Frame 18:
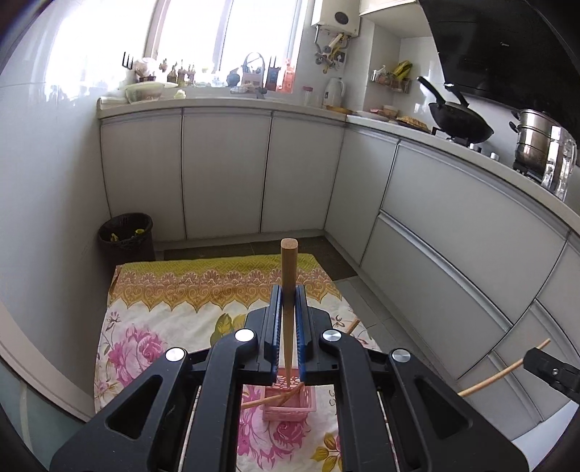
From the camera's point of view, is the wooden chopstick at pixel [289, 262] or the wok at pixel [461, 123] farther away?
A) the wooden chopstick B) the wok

B

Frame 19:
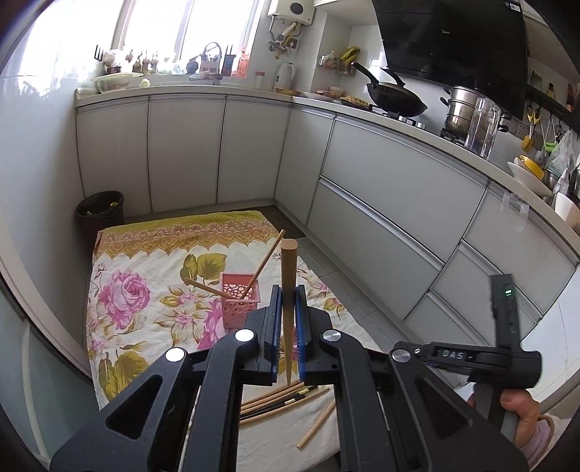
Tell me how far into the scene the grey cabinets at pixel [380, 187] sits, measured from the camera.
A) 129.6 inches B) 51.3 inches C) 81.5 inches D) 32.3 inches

D

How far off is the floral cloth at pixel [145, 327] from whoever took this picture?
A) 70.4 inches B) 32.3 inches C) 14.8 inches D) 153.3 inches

C

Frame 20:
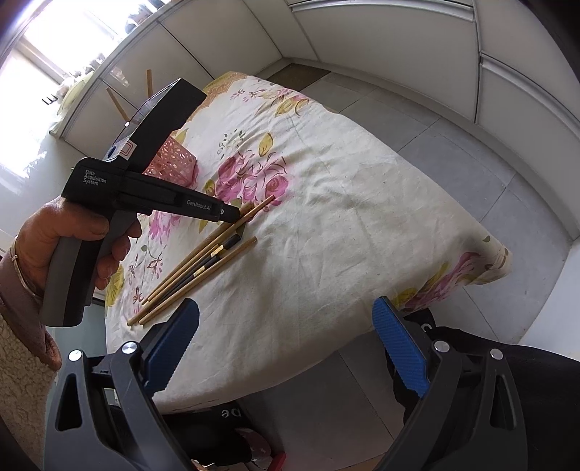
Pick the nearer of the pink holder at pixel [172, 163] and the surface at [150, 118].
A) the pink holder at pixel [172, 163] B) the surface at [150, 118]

B

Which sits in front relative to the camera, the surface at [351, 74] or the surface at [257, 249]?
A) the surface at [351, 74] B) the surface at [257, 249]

B

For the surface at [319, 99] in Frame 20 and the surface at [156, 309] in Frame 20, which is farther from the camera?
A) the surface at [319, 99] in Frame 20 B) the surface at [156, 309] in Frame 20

A

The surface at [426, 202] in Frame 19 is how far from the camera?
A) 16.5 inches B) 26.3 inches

B

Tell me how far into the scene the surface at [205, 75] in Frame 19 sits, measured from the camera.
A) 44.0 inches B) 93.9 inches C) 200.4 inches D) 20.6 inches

A

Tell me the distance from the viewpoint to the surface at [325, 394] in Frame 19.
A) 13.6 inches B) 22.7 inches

A

